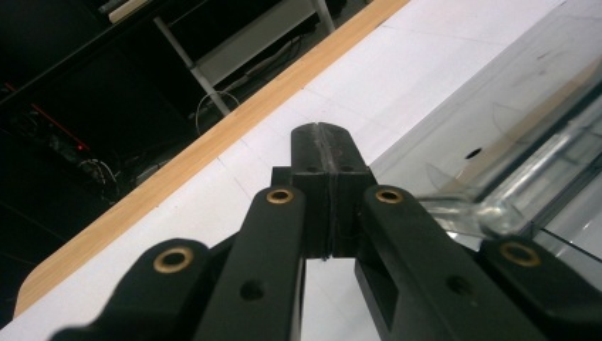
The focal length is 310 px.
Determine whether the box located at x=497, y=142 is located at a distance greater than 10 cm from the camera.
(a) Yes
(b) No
a
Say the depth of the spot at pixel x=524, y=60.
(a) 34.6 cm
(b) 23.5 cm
b
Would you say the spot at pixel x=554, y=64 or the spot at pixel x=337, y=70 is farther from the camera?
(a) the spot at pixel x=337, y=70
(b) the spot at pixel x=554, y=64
a
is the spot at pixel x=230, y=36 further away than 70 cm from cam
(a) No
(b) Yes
b
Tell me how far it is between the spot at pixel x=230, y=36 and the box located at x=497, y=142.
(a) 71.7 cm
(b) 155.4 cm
b
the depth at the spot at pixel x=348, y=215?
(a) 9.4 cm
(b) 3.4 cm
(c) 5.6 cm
a
